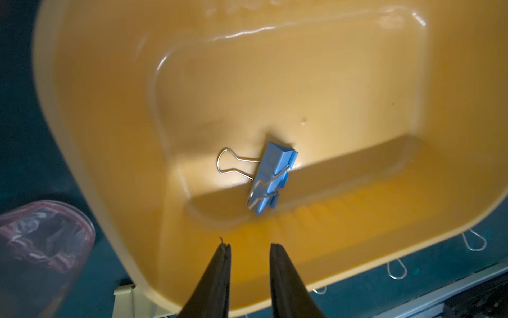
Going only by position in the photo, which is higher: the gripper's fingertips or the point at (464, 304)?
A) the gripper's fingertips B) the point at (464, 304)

A) the gripper's fingertips

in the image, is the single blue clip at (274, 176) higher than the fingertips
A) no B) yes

B) yes

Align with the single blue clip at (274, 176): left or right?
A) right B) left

A) right

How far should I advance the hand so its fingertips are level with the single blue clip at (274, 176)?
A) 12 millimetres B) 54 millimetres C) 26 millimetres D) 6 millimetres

B) 54 millimetres

